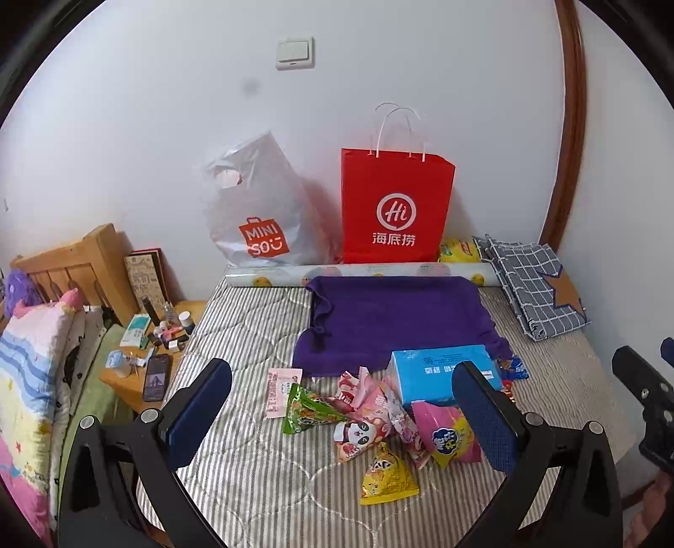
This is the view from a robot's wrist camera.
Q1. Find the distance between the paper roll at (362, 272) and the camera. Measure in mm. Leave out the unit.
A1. 546

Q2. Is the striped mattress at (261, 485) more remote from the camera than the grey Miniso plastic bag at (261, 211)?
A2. No

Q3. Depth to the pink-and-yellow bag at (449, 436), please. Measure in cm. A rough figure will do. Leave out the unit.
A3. 25

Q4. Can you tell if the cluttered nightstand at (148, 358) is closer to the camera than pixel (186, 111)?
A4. No

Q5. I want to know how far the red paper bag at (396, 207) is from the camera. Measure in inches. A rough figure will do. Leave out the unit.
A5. 21

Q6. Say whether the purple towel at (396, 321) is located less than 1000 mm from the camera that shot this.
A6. Yes

